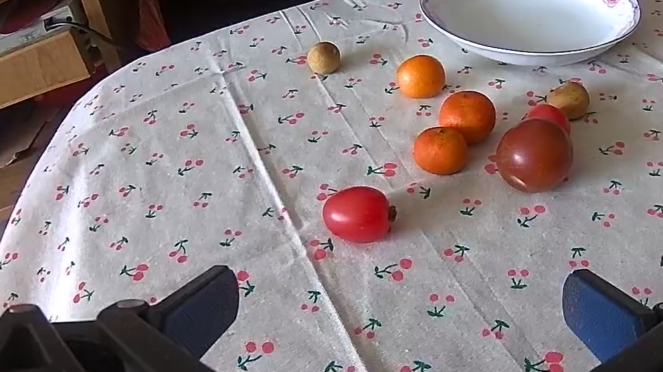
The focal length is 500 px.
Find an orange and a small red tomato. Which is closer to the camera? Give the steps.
Orange: at (465, 110), depth: about 28.2 cm
Small red tomato: at (358, 212), depth: about 23.3 cm
Comparison: 23.3 < 28.2
Answer: small red tomato
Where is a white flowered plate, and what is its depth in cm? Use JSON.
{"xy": [510, 11], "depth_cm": 40.4}
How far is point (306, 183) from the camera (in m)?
0.280
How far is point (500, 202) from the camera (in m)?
0.259
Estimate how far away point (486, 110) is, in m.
0.284
